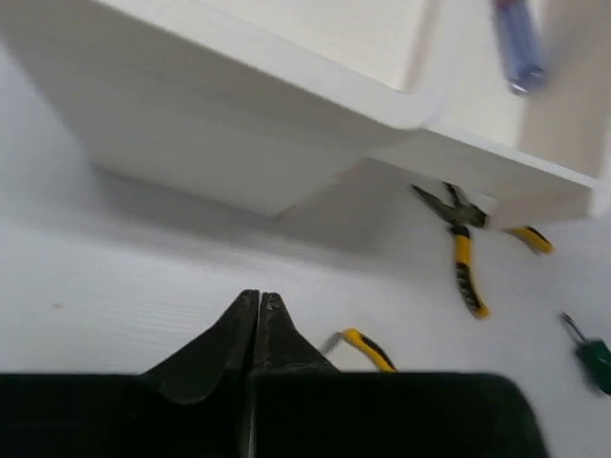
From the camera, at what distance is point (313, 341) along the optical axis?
415mm

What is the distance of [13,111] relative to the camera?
0.37 metres

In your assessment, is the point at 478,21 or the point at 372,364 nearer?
the point at 478,21

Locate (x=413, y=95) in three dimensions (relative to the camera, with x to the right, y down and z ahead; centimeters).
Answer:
(4.2, -5.2, 18.2)

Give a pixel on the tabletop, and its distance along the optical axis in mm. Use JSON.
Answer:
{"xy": [30, 280], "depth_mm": 359}

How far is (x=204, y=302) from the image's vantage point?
394 millimetres

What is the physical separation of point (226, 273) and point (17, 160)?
0.655 feet

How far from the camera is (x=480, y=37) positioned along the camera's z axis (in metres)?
0.30

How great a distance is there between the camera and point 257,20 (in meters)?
0.18

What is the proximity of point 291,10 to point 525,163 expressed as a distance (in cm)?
12.9

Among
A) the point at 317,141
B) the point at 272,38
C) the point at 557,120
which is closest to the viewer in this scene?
the point at 272,38

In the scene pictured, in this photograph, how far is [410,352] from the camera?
0.44 meters

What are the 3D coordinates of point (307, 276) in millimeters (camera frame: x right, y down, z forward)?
(1, 45, 421)

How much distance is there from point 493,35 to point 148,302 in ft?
1.07

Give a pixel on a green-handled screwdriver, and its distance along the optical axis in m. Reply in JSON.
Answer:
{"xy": [602, 367], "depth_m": 0.465}

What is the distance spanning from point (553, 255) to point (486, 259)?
0.08 meters

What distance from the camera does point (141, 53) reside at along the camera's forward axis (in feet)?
0.53

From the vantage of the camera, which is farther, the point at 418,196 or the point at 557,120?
the point at 418,196

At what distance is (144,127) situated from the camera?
0.24 metres
